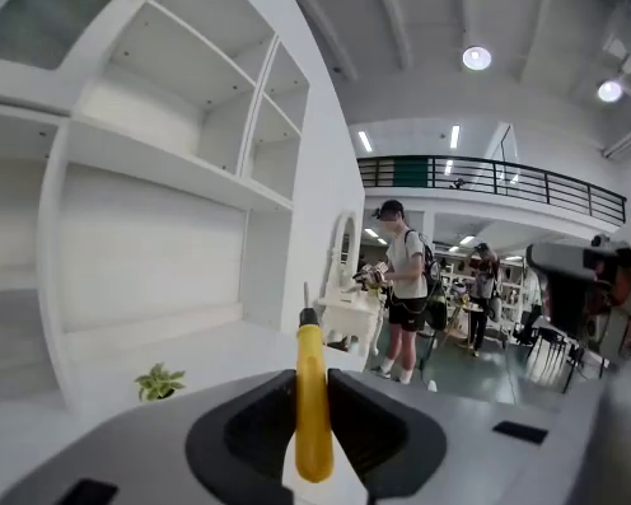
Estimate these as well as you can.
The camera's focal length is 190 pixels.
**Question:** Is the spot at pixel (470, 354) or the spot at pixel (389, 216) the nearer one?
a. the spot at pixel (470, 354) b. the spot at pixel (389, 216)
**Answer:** b

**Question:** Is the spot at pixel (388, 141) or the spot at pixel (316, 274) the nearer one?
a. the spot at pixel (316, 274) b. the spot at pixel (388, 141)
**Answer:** a

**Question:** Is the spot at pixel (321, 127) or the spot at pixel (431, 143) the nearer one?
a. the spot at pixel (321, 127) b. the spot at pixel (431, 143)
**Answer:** a

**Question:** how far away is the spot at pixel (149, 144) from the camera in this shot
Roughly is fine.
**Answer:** 1ft

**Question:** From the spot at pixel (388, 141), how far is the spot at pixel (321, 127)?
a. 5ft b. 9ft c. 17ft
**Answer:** c

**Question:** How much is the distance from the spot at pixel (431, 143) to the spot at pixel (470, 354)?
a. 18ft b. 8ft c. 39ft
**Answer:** a

